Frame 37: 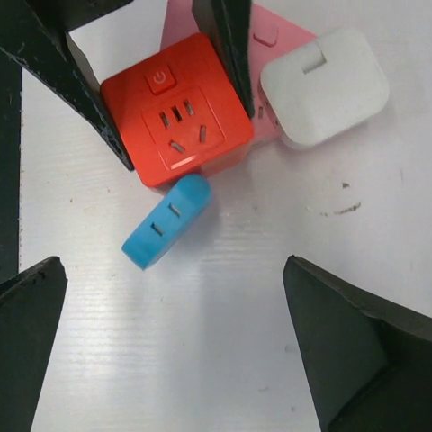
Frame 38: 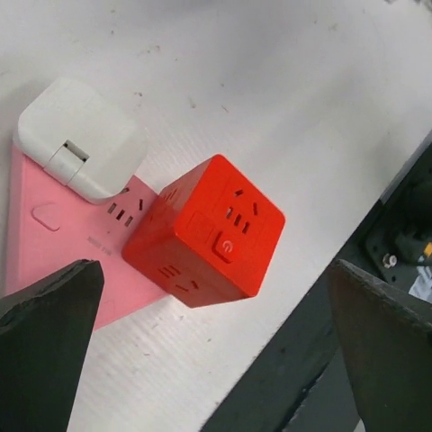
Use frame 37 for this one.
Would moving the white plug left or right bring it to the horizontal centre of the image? left
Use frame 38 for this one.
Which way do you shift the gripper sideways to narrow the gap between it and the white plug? left
